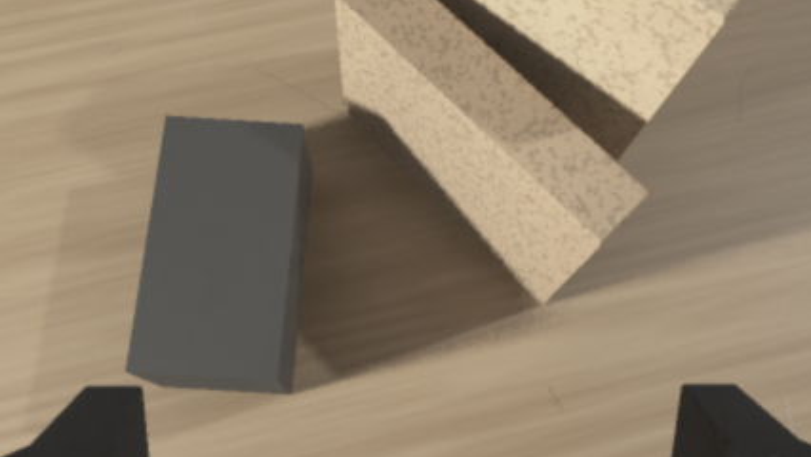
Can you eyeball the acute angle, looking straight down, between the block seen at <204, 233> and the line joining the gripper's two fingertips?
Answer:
approximately 86°
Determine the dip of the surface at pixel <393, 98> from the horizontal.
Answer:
approximately 90°
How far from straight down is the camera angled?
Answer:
approximately 18°
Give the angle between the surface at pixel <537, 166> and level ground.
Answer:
approximately 1°
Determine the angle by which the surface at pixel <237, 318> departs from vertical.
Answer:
approximately 90°
